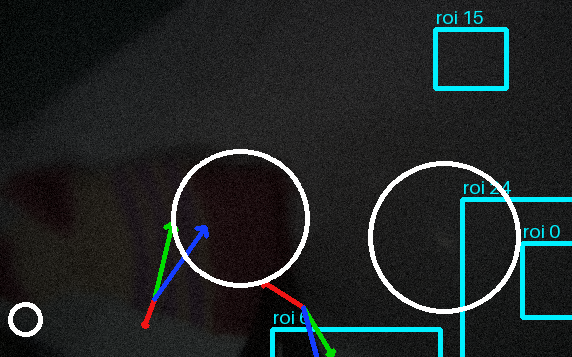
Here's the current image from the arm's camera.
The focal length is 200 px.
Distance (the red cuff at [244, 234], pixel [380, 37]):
92 mm.
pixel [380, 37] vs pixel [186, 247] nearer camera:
Pixel [380, 37].
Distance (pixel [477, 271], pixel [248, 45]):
121 mm.
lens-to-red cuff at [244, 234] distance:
95 mm.
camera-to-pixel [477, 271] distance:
71 mm.
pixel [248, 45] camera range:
88 mm.
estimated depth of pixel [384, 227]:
80 mm.
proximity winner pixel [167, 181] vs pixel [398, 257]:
Pixel [398, 257].
